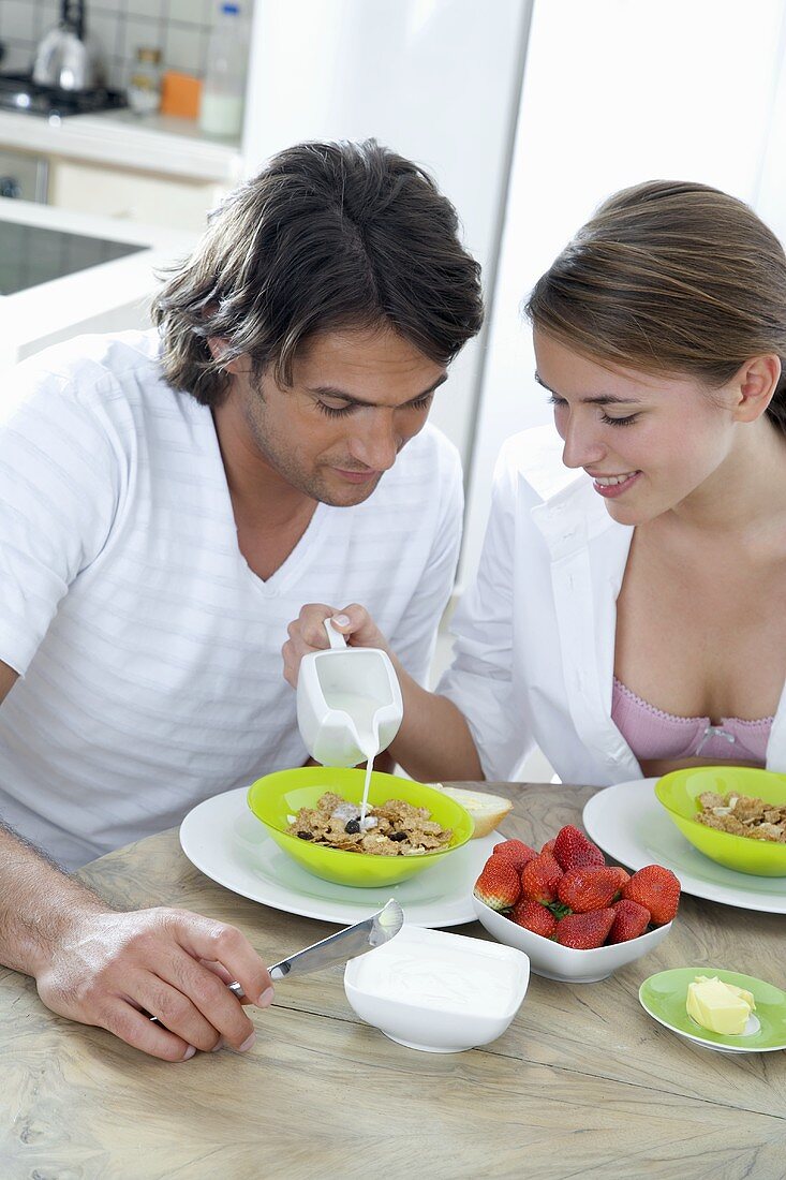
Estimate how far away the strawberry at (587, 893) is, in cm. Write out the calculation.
Opposite edges: (556, 887), (624, 881)
Physical span ≈ 5.4 cm
Apparent span = √((624 − 556)² + (887 − 881)²) = 68 px
Focal length ≈ 1320 px
Depth = focal length × physical span / apparent span = 1320 × 5.4 / 68 = 104.8 cm
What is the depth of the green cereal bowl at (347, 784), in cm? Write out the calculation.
Opposite edges: (247, 804), (472, 837)
Physical span ≈ 21.0 cm
Apparent span = √((472 − 247)² + (837 − 804)²) = 227 px
Depth = focal length × physical span / apparent span = 1320 × 21.0 / 227 = 122.1 cm
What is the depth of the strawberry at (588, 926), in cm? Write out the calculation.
Opposite edges: (554, 936), (612, 926)
Physical span ≈ 4.6 cm
Apparent span = √((612 − 554)² + (936 − 926)²) = 59 px
Depth = focal length × physical span / apparent span = 1320 × 4.6 / 59 = 102.9 cm
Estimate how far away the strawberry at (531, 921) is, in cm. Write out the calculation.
Opposite edges: (514, 907), (556, 928)
Physical span ≈ 3.7 cm
Apparent span = √((556 − 514)² + (928 − 907)²) = 47 px
Depth = focal length × physical span / apparent span = 1320 × 3.7 / 47 = 103.9 cm
